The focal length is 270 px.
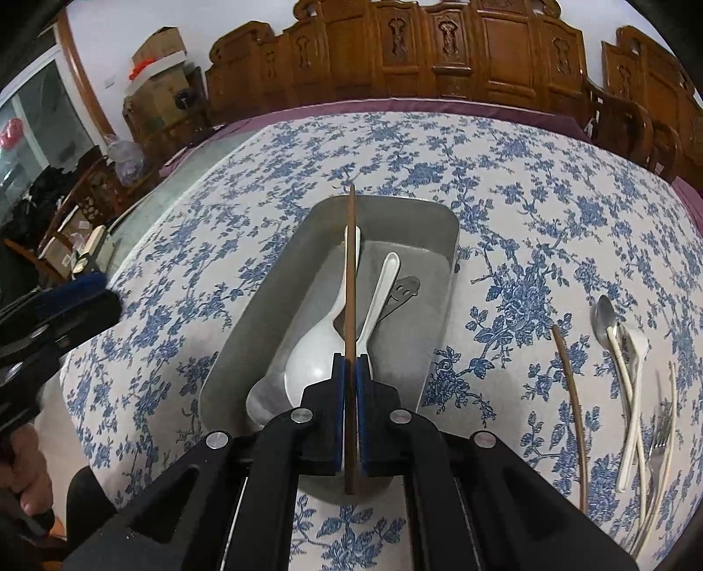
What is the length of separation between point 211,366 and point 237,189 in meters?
0.317

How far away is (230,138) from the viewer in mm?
673

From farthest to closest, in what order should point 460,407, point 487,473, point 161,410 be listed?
point 161,410, point 460,407, point 487,473

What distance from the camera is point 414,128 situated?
0.417 m

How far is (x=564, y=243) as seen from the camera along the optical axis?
20.9 cm

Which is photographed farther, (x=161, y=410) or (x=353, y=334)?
(x=161, y=410)

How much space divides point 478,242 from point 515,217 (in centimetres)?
6.5

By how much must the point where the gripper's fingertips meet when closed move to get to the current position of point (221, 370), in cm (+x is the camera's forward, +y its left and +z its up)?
(2.6, 8.3, -1.1)

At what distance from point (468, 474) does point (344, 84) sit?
140.0 cm

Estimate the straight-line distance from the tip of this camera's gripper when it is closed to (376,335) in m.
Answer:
0.073

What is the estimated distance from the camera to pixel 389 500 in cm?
13.1

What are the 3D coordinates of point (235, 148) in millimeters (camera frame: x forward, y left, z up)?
(573, 291, 378)

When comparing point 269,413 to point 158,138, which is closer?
point 269,413

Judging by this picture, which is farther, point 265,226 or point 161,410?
point 265,226

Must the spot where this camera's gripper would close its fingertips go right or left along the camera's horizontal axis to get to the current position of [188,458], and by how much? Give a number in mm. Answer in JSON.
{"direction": "left", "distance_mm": 45}

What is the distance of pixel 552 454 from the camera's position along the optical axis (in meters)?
0.118

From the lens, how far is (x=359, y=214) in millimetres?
236

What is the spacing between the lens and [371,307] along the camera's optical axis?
8.05 inches

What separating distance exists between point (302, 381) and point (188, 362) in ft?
0.466

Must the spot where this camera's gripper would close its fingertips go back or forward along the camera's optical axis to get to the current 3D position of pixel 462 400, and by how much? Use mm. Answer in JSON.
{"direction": "forward", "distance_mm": 30}

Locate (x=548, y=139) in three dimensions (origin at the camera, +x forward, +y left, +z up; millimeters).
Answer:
(342, -377, 298)

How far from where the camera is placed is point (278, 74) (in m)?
1.048

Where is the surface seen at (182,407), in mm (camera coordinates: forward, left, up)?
(196, 152, -100)

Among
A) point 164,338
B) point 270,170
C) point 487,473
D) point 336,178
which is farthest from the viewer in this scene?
point 270,170

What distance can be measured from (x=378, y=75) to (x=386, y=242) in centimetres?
113.6

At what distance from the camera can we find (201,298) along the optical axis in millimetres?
269

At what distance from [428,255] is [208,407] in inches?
8.24
